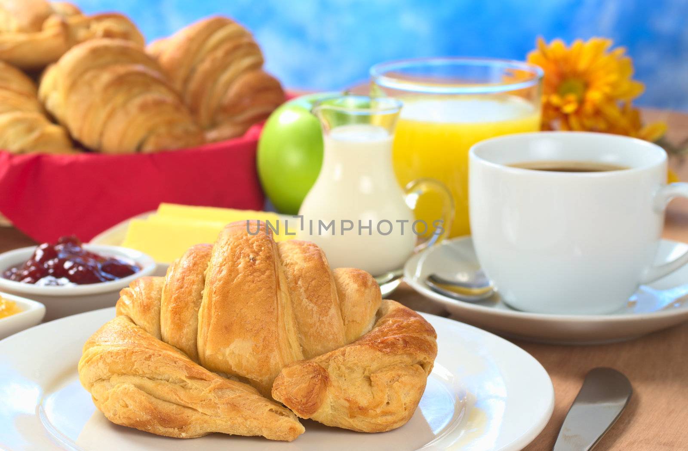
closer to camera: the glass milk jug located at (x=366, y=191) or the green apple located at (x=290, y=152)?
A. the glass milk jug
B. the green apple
A
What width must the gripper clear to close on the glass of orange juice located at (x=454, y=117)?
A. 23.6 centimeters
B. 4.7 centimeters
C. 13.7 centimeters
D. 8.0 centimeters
D
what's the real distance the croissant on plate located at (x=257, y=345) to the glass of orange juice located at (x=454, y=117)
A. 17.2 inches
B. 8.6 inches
B
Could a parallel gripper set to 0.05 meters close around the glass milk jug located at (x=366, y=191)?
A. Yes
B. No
B
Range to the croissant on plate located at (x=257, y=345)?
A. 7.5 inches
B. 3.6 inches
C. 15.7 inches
C
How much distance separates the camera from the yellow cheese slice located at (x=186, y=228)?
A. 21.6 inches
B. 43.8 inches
A
